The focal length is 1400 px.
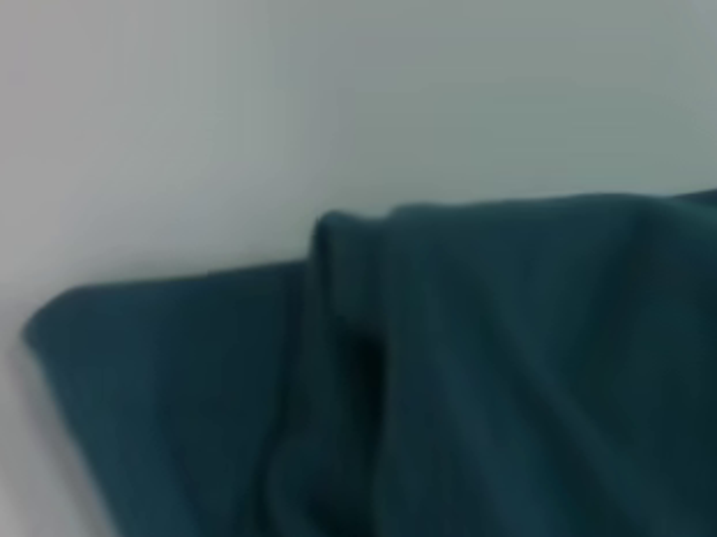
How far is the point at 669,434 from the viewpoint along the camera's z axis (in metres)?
0.23

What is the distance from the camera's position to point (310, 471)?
8.62 inches

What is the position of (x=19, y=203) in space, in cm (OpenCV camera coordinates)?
(-5.6, -1.0, 24.1)

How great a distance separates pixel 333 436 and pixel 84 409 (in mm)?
39

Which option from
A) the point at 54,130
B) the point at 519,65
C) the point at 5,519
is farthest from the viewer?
the point at 519,65

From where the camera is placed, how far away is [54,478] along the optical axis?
0.716 feet

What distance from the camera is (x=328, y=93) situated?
0.27 metres

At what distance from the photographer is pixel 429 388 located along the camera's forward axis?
22.1 cm

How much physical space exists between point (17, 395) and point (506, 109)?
0.11m

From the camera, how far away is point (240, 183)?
0.25 metres

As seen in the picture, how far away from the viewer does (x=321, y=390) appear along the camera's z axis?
0.22 meters

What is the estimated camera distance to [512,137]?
0.28 m

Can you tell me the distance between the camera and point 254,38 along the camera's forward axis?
0.27m

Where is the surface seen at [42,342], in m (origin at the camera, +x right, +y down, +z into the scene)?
(-0.049, 0.012, 0.225)

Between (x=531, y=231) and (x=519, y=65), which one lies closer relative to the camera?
(x=531, y=231)

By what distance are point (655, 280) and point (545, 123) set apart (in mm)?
55

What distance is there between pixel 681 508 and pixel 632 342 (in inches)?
1.15

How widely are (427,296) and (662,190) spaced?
0.254 feet

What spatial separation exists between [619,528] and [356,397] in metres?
0.05

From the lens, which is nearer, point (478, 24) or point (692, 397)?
point (692, 397)

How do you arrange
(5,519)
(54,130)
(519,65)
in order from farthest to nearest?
(519,65) > (54,130) > (5,519)

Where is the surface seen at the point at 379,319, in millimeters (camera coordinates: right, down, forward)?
(3, 8, 226)

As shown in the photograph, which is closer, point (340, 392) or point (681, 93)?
point (340, 392)
